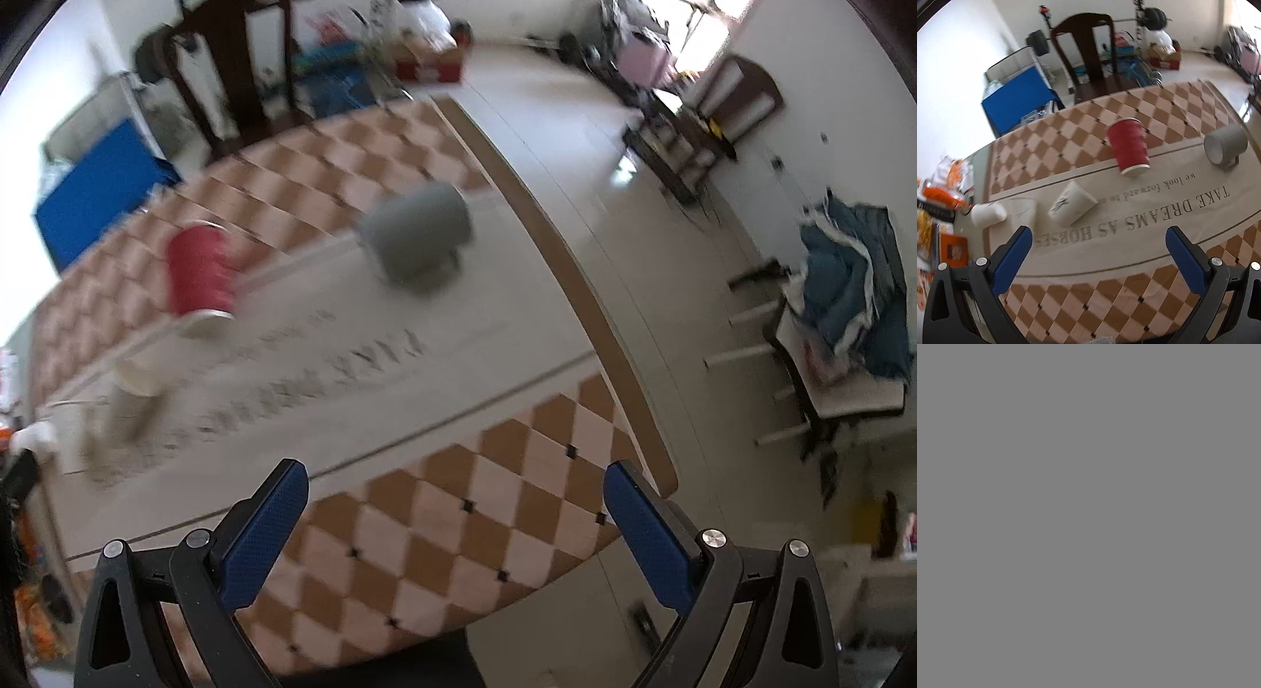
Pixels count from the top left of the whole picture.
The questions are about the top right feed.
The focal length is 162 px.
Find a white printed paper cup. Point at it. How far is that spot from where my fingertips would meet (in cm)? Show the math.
Where the fingertips would meet: pixel (1097, 220), depth ≈ 13.1 cm
White printed paper cup: pixel (1071, 204), depth ≈ 32.5 cm
Forward = object depth − fingertip depth = 32.5 − 13.1 = 19.4 cm
Right of the fingertips ≈ -5.2 cm
Down from the fingertips ≈ 1.7 cm
Total distance = √(forward² + right² + down²) = √(19.4² + (-5.2)² + 1.7²) = 20.2 cm
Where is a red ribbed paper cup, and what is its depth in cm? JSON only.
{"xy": [1128, 145], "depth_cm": 33.7}
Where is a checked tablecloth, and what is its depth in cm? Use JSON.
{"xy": [1149, 291], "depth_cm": 27.6}
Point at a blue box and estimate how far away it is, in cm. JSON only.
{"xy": [1017, 100], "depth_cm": 91.5}
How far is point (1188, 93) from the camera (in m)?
0.445
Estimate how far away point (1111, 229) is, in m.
0.348
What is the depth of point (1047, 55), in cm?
163.5
